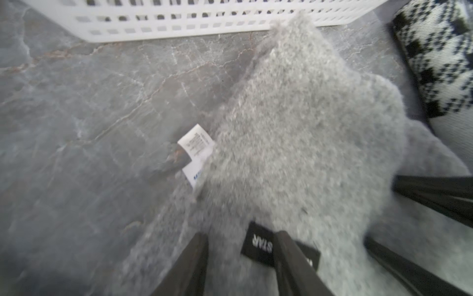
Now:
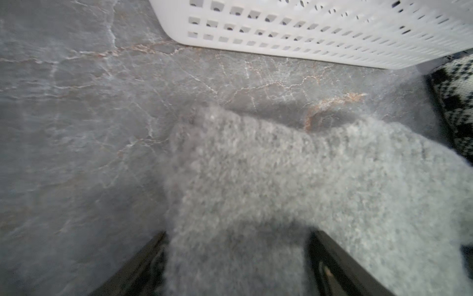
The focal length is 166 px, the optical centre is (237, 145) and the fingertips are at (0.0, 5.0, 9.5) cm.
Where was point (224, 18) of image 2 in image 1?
[112, 11]
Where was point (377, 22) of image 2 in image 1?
out of view
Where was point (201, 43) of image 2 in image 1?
[113, 38]
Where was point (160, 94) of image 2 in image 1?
[84, 97]
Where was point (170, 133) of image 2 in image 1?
[100, 131]
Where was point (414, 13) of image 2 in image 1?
out of view
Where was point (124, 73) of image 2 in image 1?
[44, 82]
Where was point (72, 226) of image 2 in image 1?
[18, 225]
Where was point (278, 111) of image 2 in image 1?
[211, 92]
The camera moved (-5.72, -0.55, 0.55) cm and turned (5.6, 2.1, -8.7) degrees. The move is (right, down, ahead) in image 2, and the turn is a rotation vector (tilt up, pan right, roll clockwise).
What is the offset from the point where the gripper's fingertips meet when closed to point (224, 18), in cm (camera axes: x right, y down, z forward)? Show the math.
Match in image 1: (112, 11)
Lens distortion: small
Corrected for the turn = (112, 11) rotated by (-5.6, -2.1, 8.7) degrees = (132, 17)
Parallax in x = 132 - 224 = -92 px
Pixels from centre = 132 - 237 = -105 px
Depth = (focal length · move right - pixels from centre · move ahead) / parallax = (166 · (-5.72) - (-105) · 0.55) / (-92) = (-949.52 - (-57.75)) / (-92) = -891.77 / (-92) = 9.7 cm
Right of the camera ≈ -0.8 cm
Down from the camera ≈ -7.0 cm
Offset = (right, down, depth) - fingertips = (-0.8, -7.0, 9.7) - (0.0, 5.0, 9.5) = (-0.8, -12.0, 0.2) cm
Is that point where the fingertips would close? no
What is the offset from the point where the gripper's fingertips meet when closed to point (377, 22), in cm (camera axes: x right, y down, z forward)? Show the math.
Match in image 1: out of view, so can't triangulate
Depth ≈ 10.9 cm
Right of the camera ≈ 9.2 cm
Down from the camera ≈ -7.6 cm
Offset = (right, down, depth) - fingertips = (9.2, -7.6, 10.9) - (0.0, 5.0, 9.5) = (9.2, -12.6, 1.4) cm
Is that point where the fingertips would close? no
